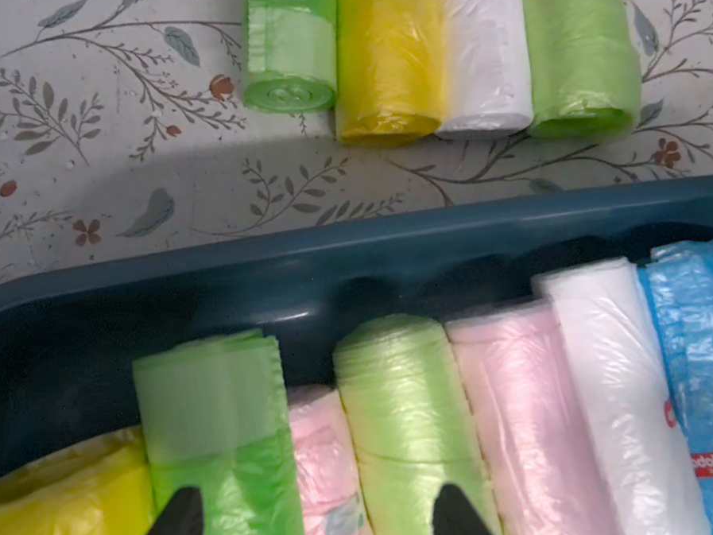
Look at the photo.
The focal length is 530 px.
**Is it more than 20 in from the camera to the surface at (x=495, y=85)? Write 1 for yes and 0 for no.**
0

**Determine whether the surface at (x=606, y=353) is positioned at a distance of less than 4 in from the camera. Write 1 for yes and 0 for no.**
0

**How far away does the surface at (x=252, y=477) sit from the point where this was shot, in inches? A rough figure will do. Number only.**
6

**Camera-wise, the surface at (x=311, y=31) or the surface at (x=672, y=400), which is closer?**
surface at (x=311, y=31)

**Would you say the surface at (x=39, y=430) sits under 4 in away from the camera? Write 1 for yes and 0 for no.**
0

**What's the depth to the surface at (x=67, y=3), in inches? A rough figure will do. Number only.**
9

